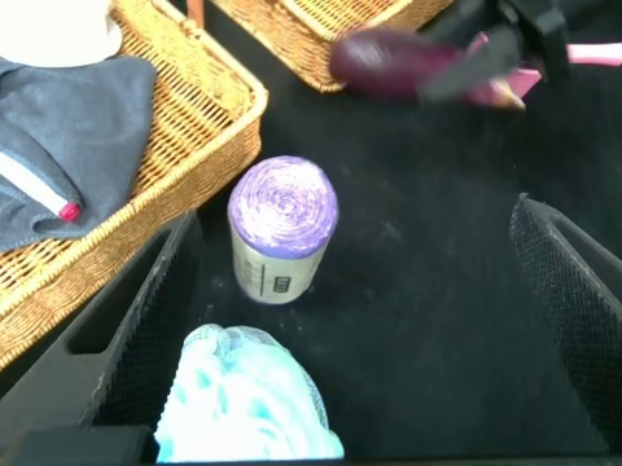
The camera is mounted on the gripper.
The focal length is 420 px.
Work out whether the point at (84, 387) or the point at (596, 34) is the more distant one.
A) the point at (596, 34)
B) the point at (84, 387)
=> A
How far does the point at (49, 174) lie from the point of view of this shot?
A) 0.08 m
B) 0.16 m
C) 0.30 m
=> C
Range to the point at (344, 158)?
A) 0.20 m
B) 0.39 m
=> B
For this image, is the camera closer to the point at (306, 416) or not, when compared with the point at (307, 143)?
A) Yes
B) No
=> A
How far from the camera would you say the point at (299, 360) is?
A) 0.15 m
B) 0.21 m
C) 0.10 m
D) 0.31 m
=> D
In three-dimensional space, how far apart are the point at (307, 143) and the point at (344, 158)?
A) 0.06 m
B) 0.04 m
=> B
